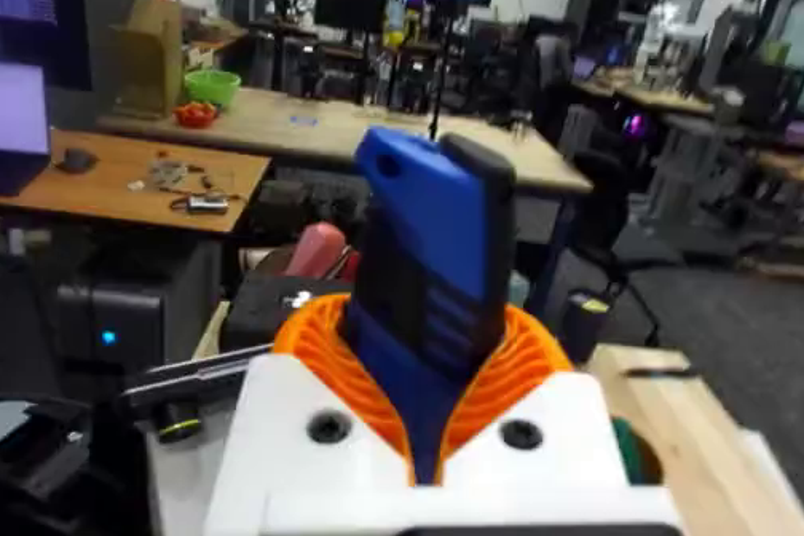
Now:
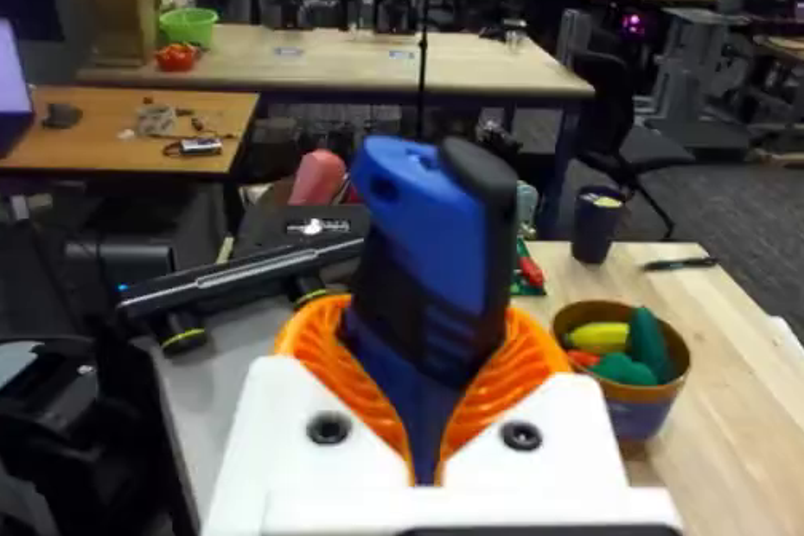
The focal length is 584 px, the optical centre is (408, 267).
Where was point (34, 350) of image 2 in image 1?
[26, 410]
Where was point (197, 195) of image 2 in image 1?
[196, 250]
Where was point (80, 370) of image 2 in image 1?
[70, 437]
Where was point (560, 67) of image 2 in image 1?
[561, 161]
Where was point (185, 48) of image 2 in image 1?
[205, 107]
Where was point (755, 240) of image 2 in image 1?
[739, 347]
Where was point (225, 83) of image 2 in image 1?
[239, 144]
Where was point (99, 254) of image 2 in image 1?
[90, 299]
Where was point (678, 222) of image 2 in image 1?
[664, 323]
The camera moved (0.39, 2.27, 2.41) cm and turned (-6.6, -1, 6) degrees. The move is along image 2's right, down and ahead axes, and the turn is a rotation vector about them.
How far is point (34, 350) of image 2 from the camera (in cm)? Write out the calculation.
Match in image 1: (26, 410)
Lens distortion: small
Without the rotation = (26, 410) rotated by (6.6, 1, -6) degrees = (62, 376)
Disparity in x = 62 − 34 = 28 px
Pixels from centre = 62 − 408 = -346 px
Depth = (focal length × move right − pixels from centre × move ahead) ÷ disparity = (584 × 0.39 − (-346) × 2.41) ÷ 28 = (227.76 − (-833.86)) ÷ 28 = 1061.62 ÷ 28 = 37.9 cm
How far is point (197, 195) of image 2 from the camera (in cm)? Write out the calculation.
Match in image 1: (196, 250)
Lens distortion: small
Without the rotation = (196, 250) rotated by (6.6, 1, -6) degrees = (202, 204)
Disparity in y = 204 − 195 = 9 px, too small to triangulate
Estimated depth ≈ 169.8 cm
